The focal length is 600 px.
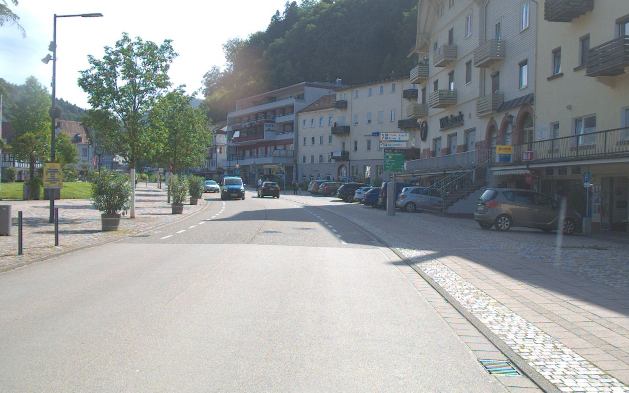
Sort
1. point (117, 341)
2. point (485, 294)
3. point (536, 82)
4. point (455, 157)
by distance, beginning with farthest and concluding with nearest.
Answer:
point (455, 157) > point (536, 82) > point (485, 294) > point (117, 341)

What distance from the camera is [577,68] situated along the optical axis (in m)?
28.5

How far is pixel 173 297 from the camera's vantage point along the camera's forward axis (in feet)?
26.4

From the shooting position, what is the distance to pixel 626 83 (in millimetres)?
24867

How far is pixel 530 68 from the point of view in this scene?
34.3 m

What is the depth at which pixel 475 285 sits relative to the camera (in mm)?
9989

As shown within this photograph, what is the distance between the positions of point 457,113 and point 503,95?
8.33 metres

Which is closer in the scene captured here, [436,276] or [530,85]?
[436,276]

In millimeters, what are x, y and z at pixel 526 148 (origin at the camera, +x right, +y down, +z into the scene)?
(10273, -2206, 28773)

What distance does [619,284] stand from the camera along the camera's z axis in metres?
9.81

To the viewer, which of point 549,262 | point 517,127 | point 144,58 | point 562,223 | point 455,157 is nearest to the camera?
point 549,262

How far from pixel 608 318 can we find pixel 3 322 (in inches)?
284

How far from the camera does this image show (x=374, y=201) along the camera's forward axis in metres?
41.9

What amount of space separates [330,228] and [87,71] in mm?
11417

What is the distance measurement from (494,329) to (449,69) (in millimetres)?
43406

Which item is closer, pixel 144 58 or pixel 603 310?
pixel 603 310

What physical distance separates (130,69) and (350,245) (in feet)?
41.0

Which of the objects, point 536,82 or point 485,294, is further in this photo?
point 536,82

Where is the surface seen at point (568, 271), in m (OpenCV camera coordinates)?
(4.89, 1.38, 11.43)

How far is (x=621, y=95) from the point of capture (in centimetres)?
2525

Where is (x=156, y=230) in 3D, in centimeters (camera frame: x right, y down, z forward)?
(-528, 108, 2017)

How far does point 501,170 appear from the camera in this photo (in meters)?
31.7

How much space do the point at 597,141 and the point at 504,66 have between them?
16453mm
